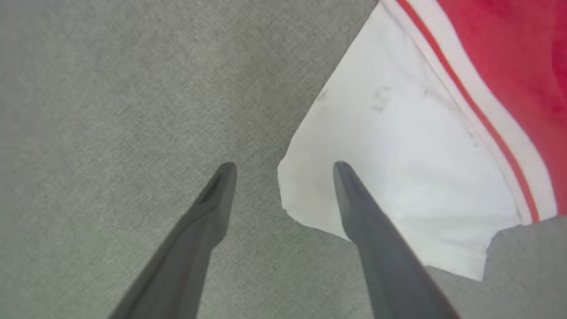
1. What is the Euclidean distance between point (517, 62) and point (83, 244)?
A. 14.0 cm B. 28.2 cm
B
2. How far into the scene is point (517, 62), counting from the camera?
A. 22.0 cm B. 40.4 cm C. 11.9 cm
C
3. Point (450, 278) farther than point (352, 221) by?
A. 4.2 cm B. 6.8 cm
B
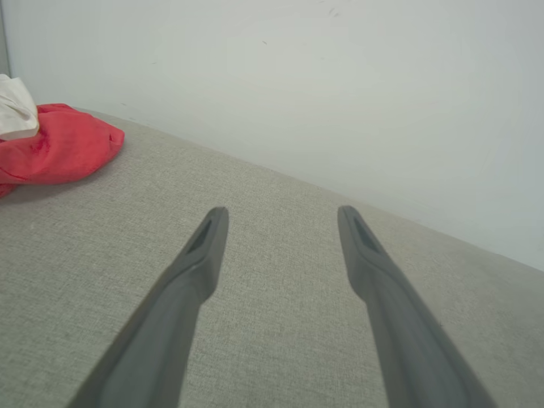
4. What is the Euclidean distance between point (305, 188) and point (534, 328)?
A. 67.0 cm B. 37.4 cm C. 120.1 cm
B
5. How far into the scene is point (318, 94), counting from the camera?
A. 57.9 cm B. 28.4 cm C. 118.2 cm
A
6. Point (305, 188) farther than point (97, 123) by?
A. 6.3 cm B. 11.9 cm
B
